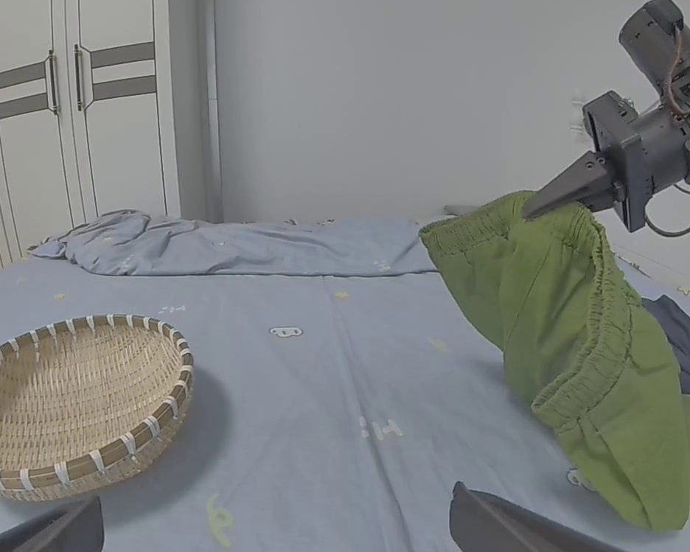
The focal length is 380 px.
more remote of the point at [437, 304] and the point at [383, 47]: The point at [383, 47]
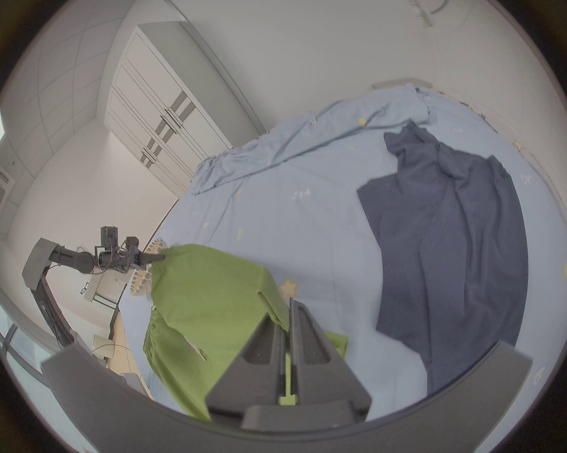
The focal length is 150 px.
more remote of the point at [170, 329] and the point at [197, 104]: The point at [197, 104]
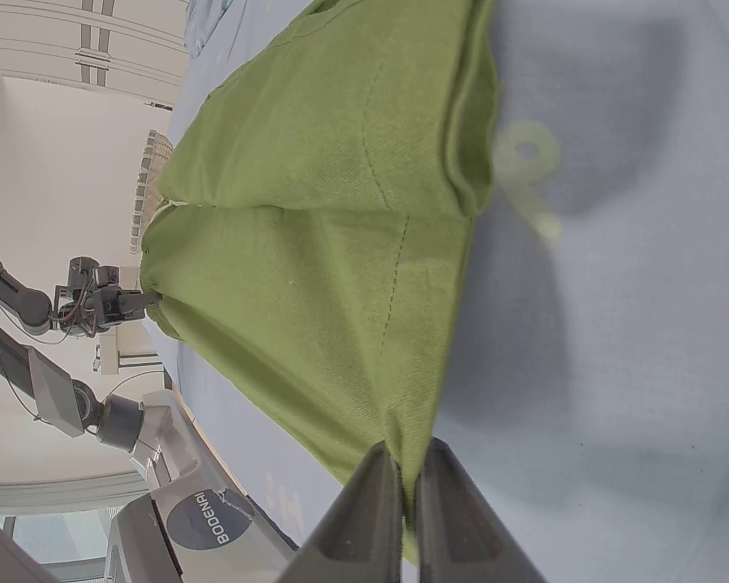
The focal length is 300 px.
more remote of the point at [166, 494] and the point at [279, 252]: The point at [166, 494]
